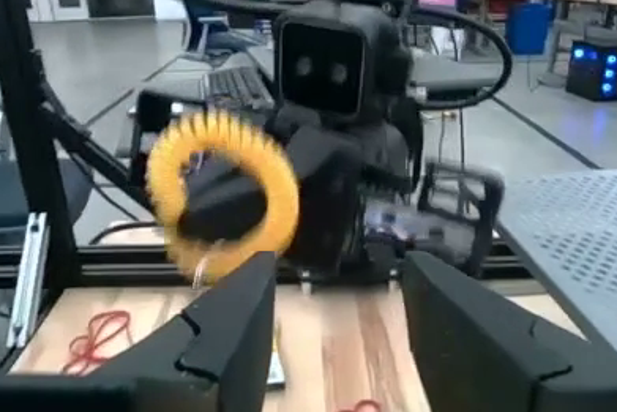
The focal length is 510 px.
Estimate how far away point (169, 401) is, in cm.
4.3
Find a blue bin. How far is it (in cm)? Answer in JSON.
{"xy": [527, 29], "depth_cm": 545.4}
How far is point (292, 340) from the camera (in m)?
0.548
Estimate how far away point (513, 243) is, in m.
0.434
